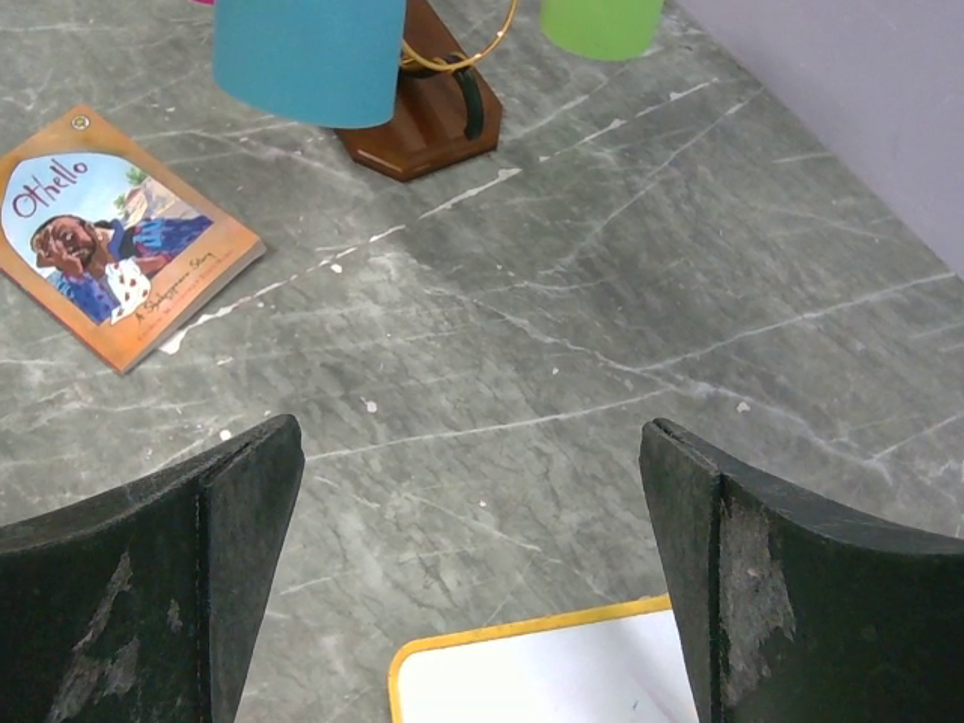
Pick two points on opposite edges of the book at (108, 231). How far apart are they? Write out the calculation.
True size ≈ 13.1 cm
Edges: (44, 306), (164, 167)
Size in the image = √((164 - 44)² + (306 - 167)²) = 184 px
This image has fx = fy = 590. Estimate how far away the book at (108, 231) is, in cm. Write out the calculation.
Depth = focal length × true size / size in the image = 590 × 13.1 / 184 = 42.0 cm
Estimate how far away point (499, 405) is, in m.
0.411
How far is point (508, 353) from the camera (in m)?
0.428
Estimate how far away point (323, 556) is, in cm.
35.9
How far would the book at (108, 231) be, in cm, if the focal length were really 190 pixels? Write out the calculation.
Depth = focal length × true size / size in the image = 190 × 13.1 / 184 = 13.5 cm
